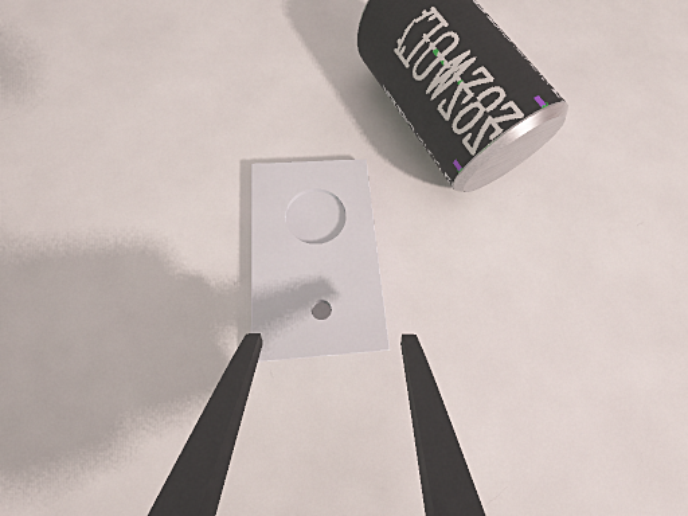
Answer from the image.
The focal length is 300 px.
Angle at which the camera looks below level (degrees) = 73
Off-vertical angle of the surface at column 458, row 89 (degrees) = 47
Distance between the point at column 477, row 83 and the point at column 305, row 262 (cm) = 12.4
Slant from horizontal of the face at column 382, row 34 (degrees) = 66
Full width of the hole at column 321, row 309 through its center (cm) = 1.1
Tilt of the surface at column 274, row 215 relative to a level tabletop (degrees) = 0
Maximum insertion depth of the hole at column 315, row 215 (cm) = 0.4
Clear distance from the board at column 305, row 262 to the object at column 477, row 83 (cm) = 3.3
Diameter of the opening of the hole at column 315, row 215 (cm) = 3.6
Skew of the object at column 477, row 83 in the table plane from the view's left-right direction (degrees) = 62
